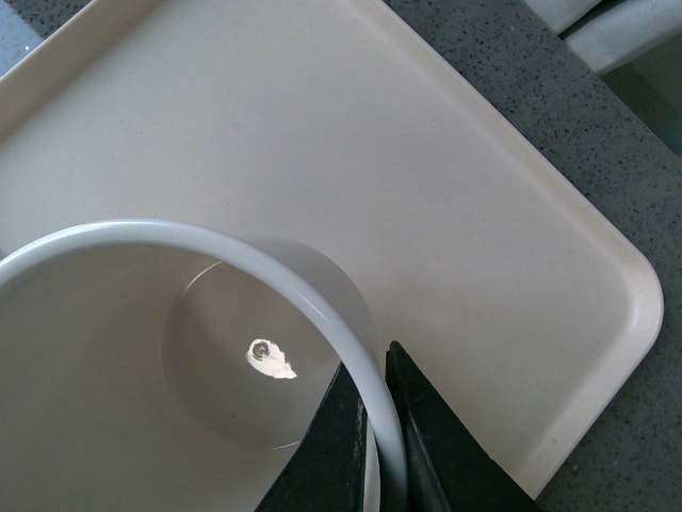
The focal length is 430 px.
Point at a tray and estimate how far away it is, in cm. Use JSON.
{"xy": [304, 120], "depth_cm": 21.0}
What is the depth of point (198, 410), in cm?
15.9
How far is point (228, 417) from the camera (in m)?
0.16
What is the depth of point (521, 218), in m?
0.22
